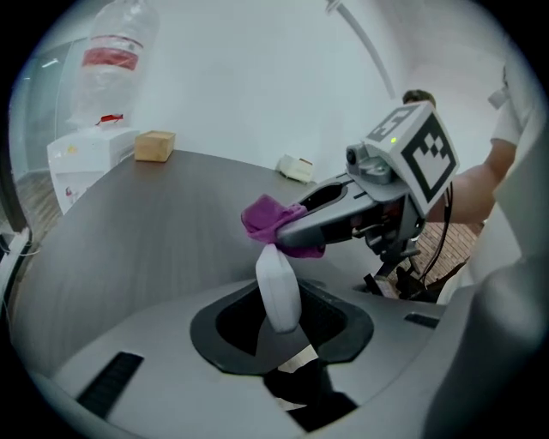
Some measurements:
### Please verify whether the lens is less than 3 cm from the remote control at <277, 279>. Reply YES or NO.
NO.

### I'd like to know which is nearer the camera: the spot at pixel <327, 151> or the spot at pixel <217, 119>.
The spot at pixel <217, 119> is nearer.

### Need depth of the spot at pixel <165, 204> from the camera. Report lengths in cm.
Its depth is about 20.0 cm.

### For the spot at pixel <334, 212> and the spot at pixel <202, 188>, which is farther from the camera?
It's the spot at pixel <202, 188>.

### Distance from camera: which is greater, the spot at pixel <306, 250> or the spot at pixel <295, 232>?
The spot at pixel <306, 250> is farther.

